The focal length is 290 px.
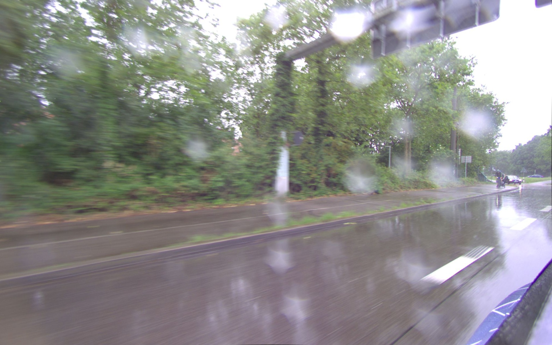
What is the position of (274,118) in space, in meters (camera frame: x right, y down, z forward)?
(0.11, -2.10, 12.25)

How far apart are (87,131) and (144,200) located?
3.82 meters

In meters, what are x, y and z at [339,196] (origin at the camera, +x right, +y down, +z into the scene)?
(3.35, 1.29, 14.18)

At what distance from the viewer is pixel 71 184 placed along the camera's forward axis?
26.0 ft

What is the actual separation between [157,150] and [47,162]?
3048mm

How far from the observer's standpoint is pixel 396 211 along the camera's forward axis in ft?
35.4

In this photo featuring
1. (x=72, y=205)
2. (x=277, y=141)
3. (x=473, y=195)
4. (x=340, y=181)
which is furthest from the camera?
(x=473, y=195)

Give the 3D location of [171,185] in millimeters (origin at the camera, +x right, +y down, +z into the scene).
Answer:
(-3214, 512, 9083)

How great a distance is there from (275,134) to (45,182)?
26.6 feet

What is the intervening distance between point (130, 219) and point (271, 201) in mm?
5575

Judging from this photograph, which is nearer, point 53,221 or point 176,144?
point 53,221

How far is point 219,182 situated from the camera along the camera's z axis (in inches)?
397

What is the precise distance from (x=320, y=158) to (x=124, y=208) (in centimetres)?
979

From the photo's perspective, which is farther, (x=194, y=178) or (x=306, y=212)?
(x=194, y=178)

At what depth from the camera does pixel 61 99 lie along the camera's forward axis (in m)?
9.30

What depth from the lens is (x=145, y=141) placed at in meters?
10.0

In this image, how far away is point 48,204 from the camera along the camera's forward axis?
23.3 ft

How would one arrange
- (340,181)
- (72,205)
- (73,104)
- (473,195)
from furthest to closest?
(473,195) → (340,181) → (73,104) → (72,205)

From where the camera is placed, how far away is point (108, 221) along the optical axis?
759 centimetres

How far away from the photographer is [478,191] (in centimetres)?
1996

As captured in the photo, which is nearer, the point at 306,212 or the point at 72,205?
the point at 72,205

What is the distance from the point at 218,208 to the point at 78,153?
15.9 ft

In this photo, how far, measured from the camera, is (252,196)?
11381 mm
